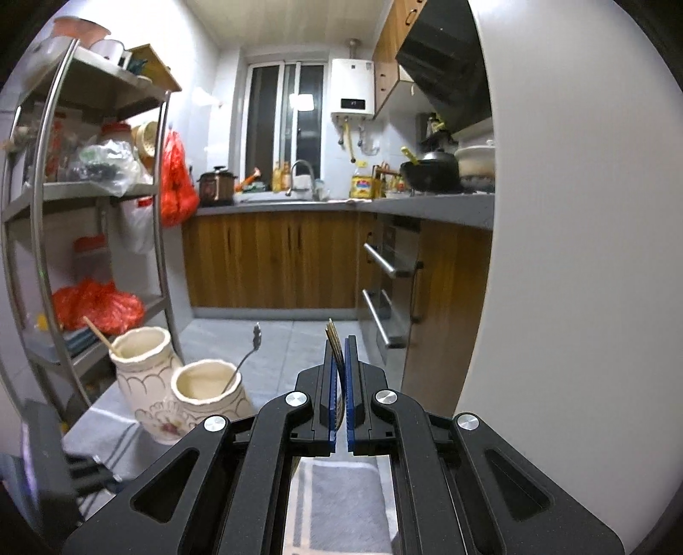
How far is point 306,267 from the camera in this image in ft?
5.46

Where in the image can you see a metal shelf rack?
[86,192]

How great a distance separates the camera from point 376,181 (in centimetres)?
183.4

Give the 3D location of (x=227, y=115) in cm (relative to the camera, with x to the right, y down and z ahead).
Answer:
(-94.3, -137.4, 168.9)

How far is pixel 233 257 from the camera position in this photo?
160.7cm

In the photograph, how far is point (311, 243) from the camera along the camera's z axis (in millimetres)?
1623

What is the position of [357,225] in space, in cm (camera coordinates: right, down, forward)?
(9.7, -35.3, 160.5)

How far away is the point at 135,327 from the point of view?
62.4 centimetres

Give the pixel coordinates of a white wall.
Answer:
(576, 256)

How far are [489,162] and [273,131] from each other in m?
2.02

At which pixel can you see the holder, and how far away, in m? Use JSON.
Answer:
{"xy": [171, 384], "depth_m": 0.218}

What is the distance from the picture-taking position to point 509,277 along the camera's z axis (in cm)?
13.3

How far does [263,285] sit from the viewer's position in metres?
1.68

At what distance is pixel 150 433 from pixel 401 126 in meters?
2.15

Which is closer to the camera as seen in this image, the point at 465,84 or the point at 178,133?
the point at 465,84

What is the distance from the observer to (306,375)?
97 millimetres

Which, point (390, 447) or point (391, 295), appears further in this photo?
point (391, 295)

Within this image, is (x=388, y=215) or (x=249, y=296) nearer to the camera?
(x=388, y=215)

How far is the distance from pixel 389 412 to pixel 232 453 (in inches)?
1.99

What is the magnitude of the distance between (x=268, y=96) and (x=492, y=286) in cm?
256.2

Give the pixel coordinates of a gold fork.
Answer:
(335,342)
